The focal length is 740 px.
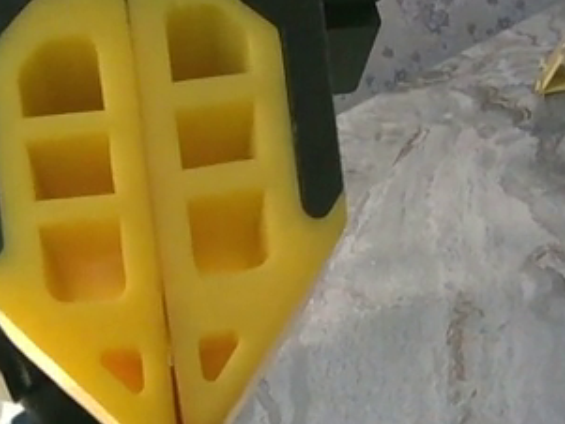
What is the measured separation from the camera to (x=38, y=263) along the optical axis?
0.08 meters

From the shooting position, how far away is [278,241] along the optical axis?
0.08 metres

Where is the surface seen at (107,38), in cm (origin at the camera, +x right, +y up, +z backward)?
(-2.0, 2.0, -8.4)

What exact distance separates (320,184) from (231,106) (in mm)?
14

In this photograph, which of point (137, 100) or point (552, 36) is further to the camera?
point (552, 36)

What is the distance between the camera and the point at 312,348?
48.6 cm

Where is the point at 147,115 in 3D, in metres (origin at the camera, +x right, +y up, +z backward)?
(-0.016, 0.011, -0.084)

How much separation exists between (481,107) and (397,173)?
9.5 cm

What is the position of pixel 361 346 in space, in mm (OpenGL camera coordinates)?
(49, -85, -471)

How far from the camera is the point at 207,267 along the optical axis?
8.8 cm

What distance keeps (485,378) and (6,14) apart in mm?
380

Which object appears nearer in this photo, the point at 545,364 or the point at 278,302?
the point at 278,302

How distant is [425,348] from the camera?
449 millimetres

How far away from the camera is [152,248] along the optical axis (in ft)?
0.27

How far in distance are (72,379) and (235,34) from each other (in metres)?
0.04

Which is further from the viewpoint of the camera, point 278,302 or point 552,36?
point 552,36

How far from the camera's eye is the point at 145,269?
0.267ft

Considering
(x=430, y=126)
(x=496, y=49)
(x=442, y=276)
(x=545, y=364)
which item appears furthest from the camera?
(x=496, y=49)

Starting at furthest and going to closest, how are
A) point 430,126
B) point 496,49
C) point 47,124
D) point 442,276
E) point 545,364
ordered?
point 496,49
point 430,126
point 442,276
point 545,364
point 47,124

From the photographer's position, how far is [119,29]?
8.5 centimetres

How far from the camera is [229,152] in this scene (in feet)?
0.30

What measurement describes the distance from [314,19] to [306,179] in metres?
0.02

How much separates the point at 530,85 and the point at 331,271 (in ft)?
0.79
